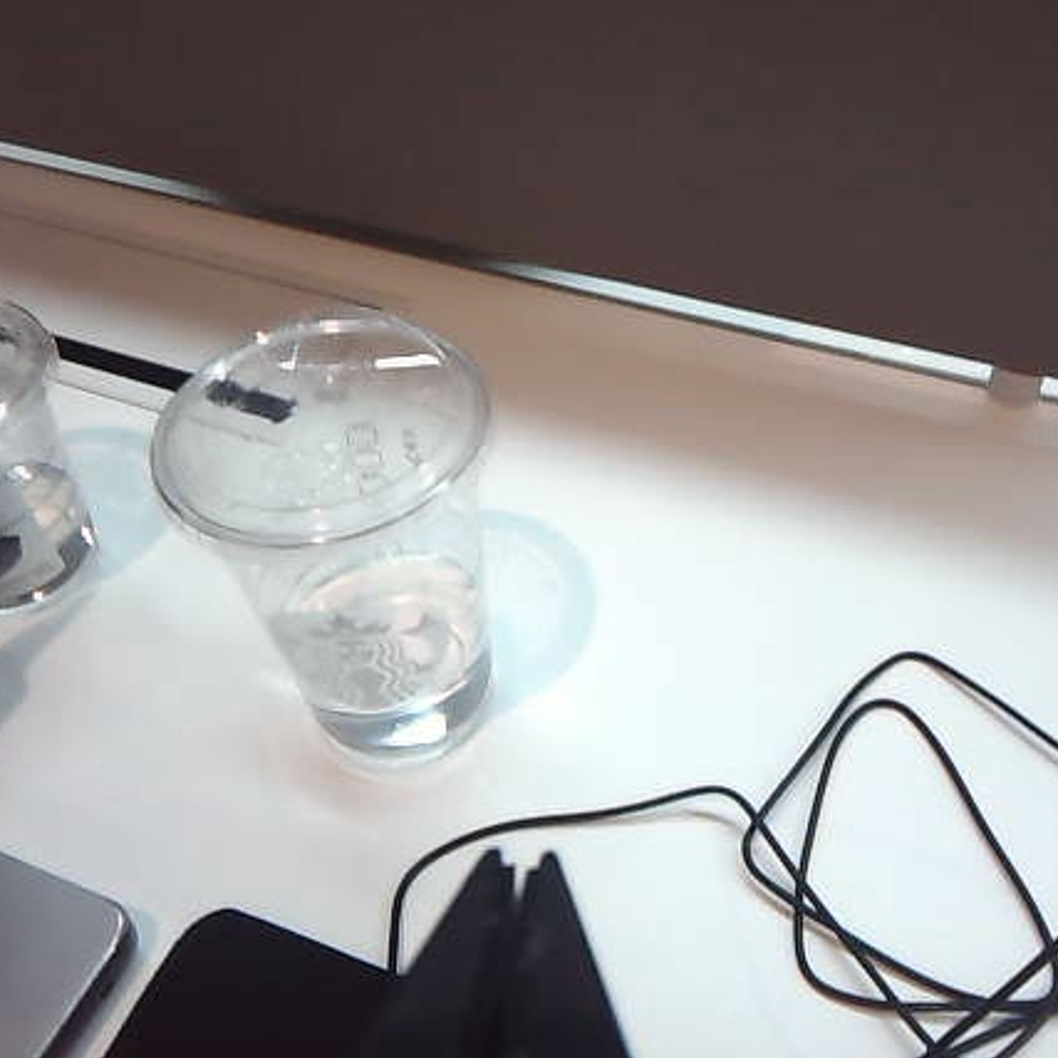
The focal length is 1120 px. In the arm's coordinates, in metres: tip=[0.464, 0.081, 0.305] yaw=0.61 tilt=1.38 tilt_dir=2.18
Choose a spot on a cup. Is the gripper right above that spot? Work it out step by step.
Cup: pixel (315, 454)
Going straight down, the gripper lands: below the image
Error right in the image: about -0.084 m
Error up in the image: about 0.188 m
Image right, in the arm's axes = (cos(yaw), sin(yaw)) = (cos(0.61), sin(0.61)) = (0.820, 0.573)
Image up, in the arm's axes = (-sin(yaw), cos(yaw)) = (-0.573, 0.820)
Move = error right * image right + error up * image up = -0.084 * (0.820, 0.573) + 0.188 * (-0.573, 0.820) = (-0.177, 0.106) m
Target = tip + move = (0.464, 0.081) + (-0.177, 0.106) = (0.287, 0.187) m
Distance to move = sqrt((-0.177)^2 + 0.106^2) = 0.206 m
Lined up (within 0.02 m)? 0.206 >= 0.02, so no
